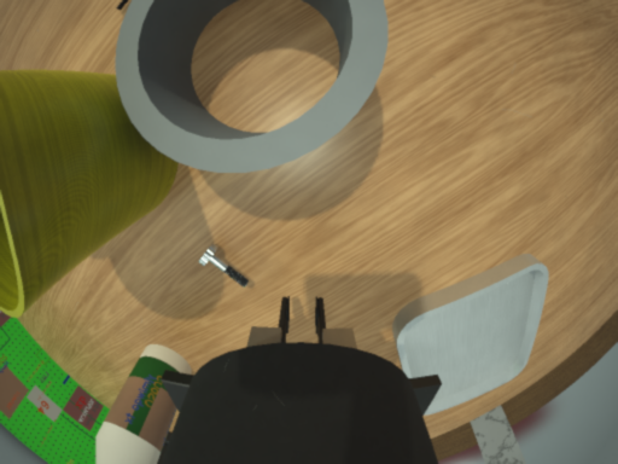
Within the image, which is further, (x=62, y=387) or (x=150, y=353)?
(x=62, y=387)

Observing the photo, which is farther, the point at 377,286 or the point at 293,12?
the point at 377,286

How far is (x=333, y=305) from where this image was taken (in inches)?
6.55

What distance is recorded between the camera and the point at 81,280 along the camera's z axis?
170 mm

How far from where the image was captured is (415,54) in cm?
10.6

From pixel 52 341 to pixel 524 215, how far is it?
531 millimetres

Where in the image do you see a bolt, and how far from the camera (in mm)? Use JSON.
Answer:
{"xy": [222, 265], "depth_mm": 145}

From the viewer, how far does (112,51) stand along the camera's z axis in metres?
0.10

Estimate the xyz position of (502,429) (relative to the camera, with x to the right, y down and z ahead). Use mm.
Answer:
(1271, 1295, 1066)

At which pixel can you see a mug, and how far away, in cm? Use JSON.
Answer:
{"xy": [66, 177], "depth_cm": 5.5}

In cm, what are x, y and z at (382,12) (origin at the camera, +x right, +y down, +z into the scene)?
(2.3, -7.0, 6.2)

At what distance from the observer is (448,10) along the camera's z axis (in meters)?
0.09

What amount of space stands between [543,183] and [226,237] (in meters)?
0.21

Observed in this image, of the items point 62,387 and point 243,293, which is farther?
point 62,387

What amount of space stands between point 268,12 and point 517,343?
320mm

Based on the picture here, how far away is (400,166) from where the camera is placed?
13.0 cm

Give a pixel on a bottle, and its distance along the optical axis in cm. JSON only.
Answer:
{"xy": [140, 411], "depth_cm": 13.3}

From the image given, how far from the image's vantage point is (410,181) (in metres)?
0.13

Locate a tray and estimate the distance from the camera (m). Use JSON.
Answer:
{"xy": [473, 330], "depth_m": 0.174}

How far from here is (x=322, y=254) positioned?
5.97 inches

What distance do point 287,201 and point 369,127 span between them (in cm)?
5.7
